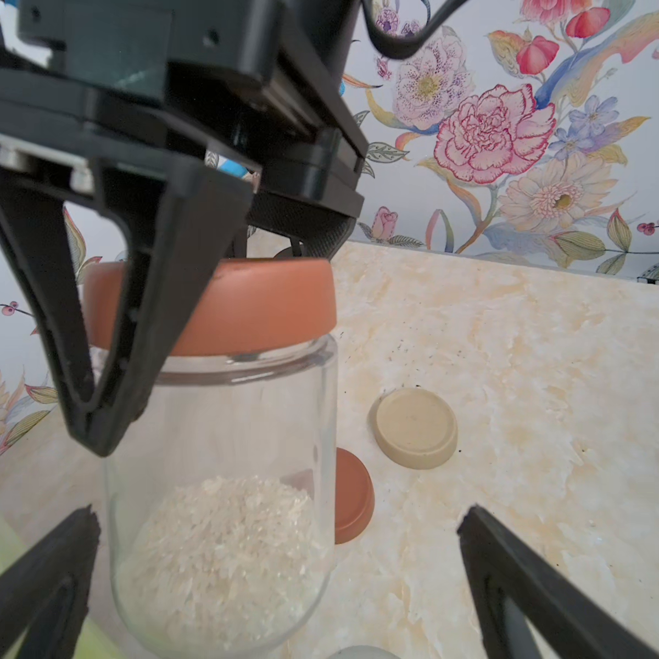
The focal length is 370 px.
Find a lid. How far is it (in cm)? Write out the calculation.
Location: (415, 426)
Edges: (373, 428), (456, 428)
Size in the image = 456 − 373 = 83 px
Actual size ≈ 8.3 cm
Depth = focal length × actual size / size in the image = 370 × 8.3 / 83 = 37.0 cm
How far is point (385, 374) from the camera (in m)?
0.465
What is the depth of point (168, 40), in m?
0.061
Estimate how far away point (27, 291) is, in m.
0.087
